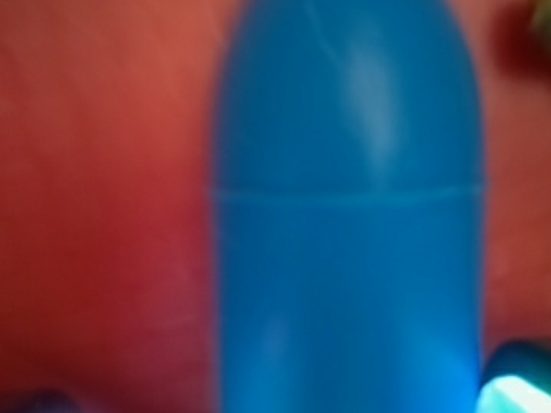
need distance the spot at pixel (203, 45) to the spot at pixel (175, 409)
Use m.
Answer:
0.070 m
need distance the spot at pixel (37, 283) to the spot at pixel (539, 298)
Use m.
Answer:
0.101 m
need distance the spot at pixel (111, 34) to the spot at pixel (59, 379)
Use m.
Answer:
0.067 m
Can you tell how far the spot at pixel (203, 45) is from the camera? Use m.
Answer:
0.095 m
